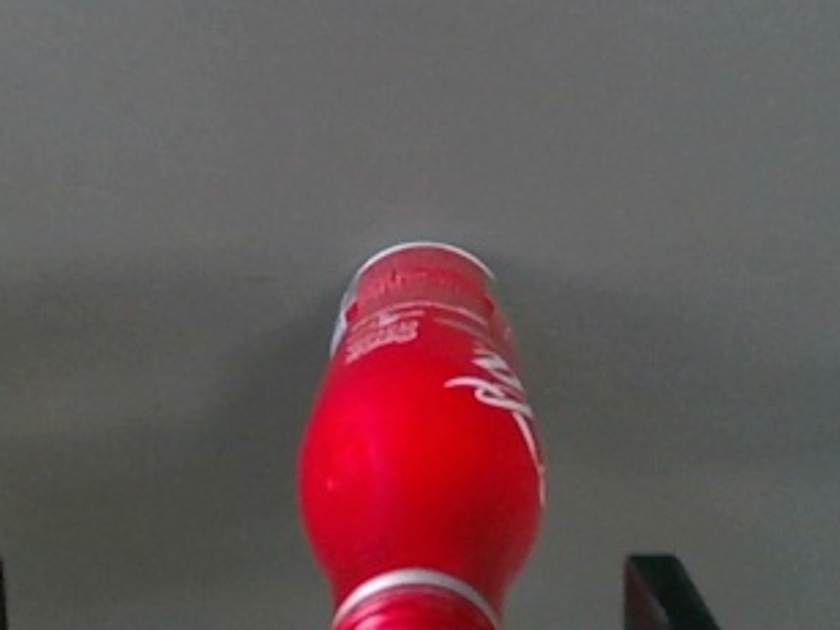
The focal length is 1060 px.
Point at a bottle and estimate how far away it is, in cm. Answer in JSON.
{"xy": [421, 473], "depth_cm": 17.3}
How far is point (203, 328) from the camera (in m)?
0.324
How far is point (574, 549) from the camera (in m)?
0.334
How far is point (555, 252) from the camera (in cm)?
31.5
